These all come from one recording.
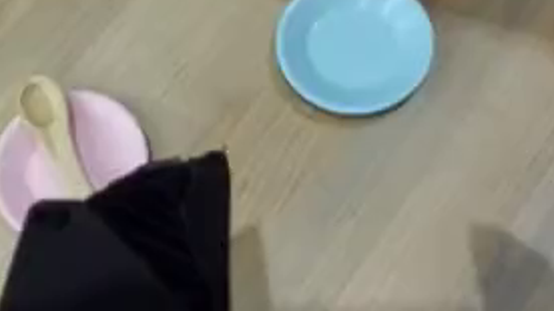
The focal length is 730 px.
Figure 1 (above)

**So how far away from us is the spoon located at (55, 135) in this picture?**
roughly 35.7 centimetres

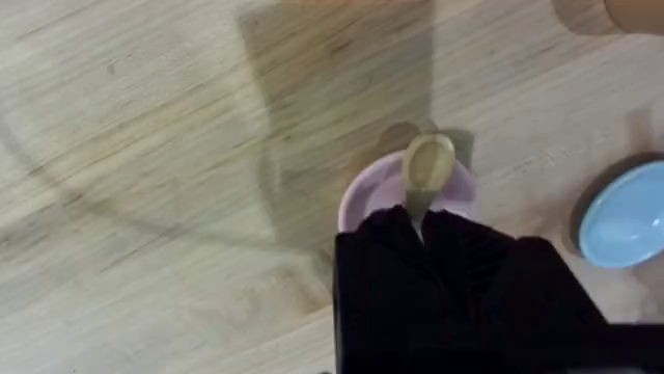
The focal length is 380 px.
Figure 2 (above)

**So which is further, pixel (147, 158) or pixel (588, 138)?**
pixel (588, 138)

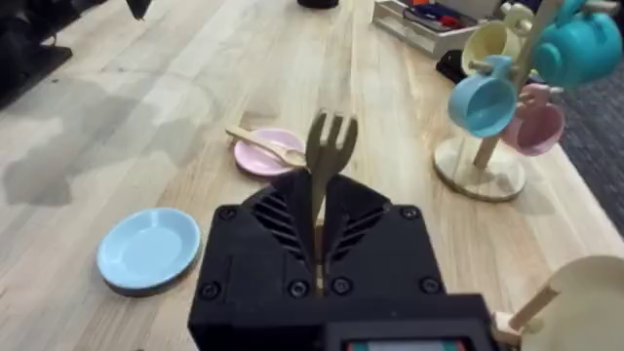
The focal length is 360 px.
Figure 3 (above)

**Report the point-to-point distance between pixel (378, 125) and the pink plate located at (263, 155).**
roughly 15.9 centimetres

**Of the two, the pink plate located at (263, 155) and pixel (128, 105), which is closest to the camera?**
the pink plate located at (263, 155)

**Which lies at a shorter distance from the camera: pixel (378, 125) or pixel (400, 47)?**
pixel (378, 125)

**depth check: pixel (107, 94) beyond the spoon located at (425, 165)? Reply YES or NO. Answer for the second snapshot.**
NO

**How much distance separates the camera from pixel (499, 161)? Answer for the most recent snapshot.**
roughly 40.6 centimetres

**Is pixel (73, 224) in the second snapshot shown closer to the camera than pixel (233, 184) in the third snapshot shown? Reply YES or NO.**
YES

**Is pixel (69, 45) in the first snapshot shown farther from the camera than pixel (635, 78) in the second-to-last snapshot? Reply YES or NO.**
YES

